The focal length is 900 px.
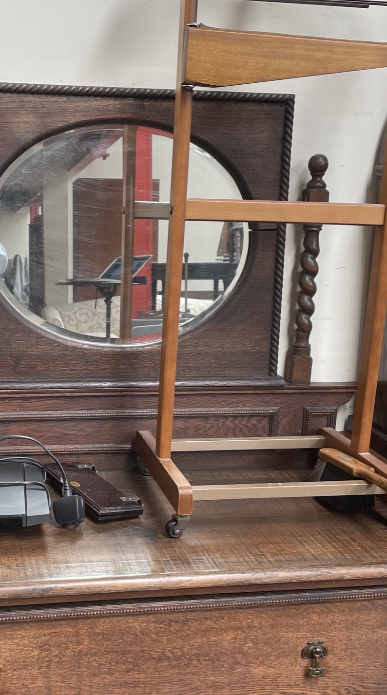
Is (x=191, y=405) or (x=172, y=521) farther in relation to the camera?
(x=191, y=405)

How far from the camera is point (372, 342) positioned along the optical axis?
73.8 inches

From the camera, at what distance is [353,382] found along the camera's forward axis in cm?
226

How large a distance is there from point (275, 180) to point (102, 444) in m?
0.73

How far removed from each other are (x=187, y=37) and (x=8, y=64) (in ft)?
1.63

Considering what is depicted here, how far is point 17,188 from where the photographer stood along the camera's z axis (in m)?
1.97

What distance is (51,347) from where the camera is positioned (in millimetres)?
2030

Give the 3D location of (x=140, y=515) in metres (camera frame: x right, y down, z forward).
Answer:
(-0.11, 0.34, 1.81)

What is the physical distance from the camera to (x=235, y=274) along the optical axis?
212cm

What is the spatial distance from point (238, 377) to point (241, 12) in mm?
817

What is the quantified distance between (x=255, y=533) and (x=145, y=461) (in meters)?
0.32

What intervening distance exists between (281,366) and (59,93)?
0.82 metres

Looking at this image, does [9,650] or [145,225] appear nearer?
[9,650]

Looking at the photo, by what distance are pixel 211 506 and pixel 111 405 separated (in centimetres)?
35

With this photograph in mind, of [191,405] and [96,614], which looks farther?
[191,405]

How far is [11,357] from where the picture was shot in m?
2.02

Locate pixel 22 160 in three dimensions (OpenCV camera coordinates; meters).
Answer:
(-0.37, -0.40, 1.97)

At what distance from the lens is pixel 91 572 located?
155 cm

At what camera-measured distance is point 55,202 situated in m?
1.98

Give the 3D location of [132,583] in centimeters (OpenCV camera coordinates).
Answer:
(-11, 41, 153)

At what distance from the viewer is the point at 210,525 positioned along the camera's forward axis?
180cm
